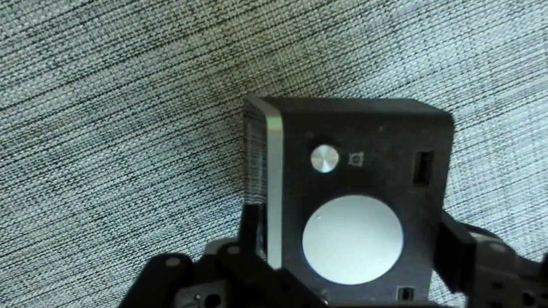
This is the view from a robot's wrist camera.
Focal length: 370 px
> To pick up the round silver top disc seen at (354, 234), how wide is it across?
~4.0 centimeters
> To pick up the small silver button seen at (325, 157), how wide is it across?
~1.1 centimeters
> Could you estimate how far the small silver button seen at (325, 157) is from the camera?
~13.7 centimeters
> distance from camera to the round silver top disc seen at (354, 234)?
~14.4 centimeters
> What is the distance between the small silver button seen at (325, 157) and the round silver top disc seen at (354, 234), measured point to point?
~3.3 centimeters
